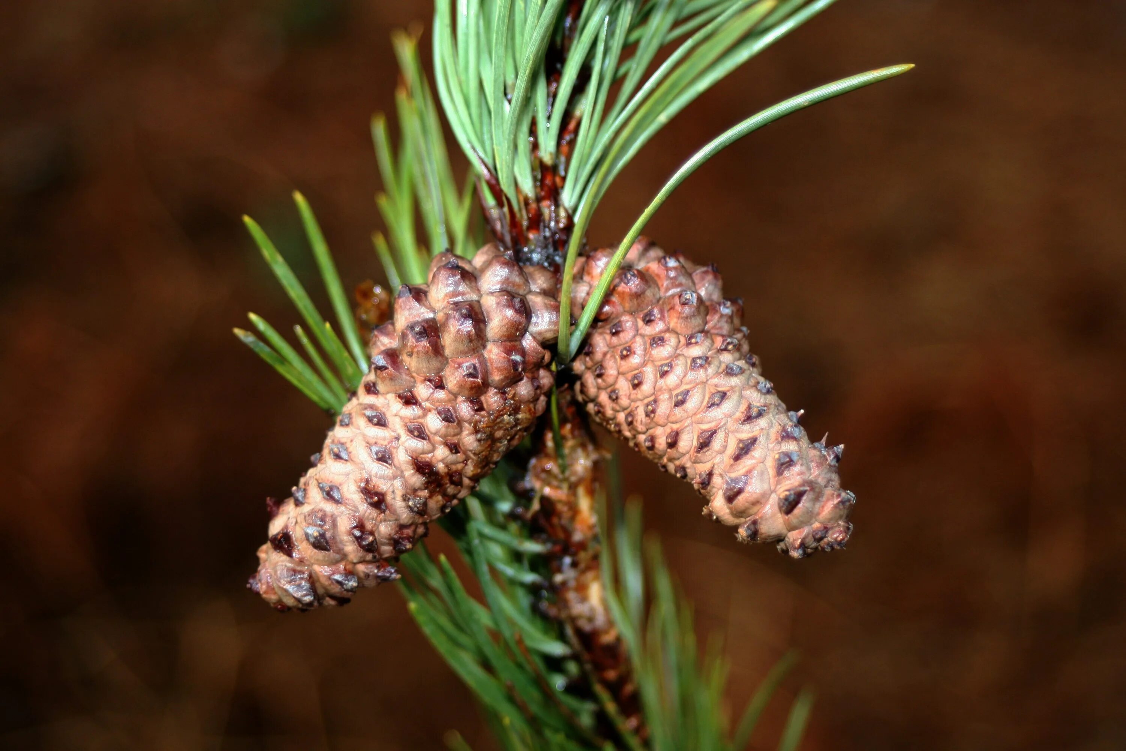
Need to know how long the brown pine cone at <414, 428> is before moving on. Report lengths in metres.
I make the brown pine cone at <414, 428> about 0.048 metres.
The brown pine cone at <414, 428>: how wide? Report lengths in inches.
0.7 inches or so.
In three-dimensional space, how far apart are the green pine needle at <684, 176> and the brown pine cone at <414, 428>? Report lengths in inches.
~1.6 inches
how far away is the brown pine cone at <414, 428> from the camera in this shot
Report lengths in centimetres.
About 12.1 centimetres from the camera.
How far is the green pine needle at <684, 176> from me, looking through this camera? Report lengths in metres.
About 0.116 metres from the camera.
